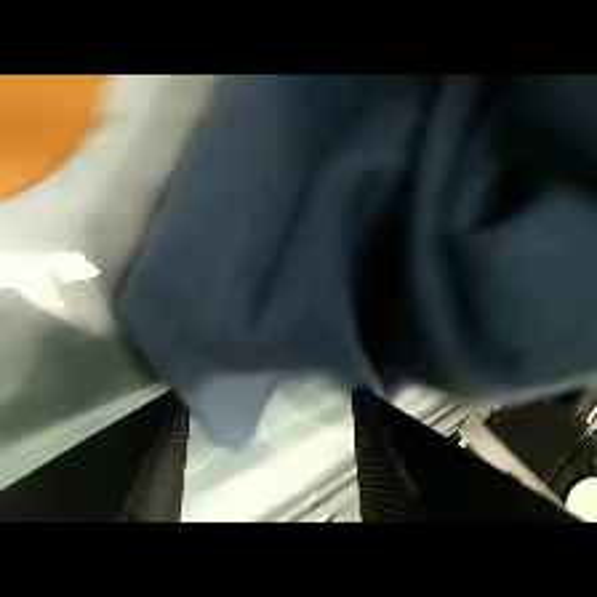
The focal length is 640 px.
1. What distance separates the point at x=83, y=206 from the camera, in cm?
Maybe 12.1 cm.
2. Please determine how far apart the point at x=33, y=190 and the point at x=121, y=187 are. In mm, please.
Best guess: 18 mm.
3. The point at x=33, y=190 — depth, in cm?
Somewhere near 11.2 cm.
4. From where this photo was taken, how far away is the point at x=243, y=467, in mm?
Depth: 240 mm.
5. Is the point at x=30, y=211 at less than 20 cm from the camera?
yes
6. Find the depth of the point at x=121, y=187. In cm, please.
I'd estimate 12.5 cm.
